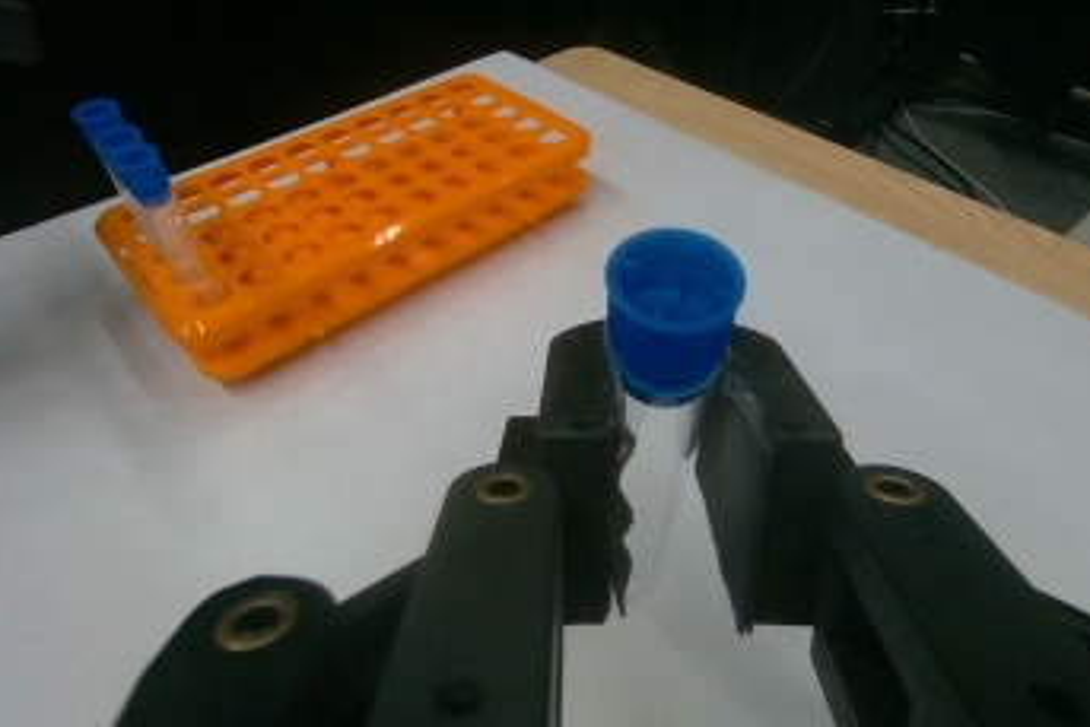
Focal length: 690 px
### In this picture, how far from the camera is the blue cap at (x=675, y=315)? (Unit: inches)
It's about 3.2 in away.

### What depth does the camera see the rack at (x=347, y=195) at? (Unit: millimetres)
360 mm, roughly.

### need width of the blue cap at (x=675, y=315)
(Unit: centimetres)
Something like 1.4 cm.

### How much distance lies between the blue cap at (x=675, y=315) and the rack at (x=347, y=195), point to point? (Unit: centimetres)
Roughly 32.0 cm in a straight line.

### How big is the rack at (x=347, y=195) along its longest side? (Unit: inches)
My estimate is 9.4 in.

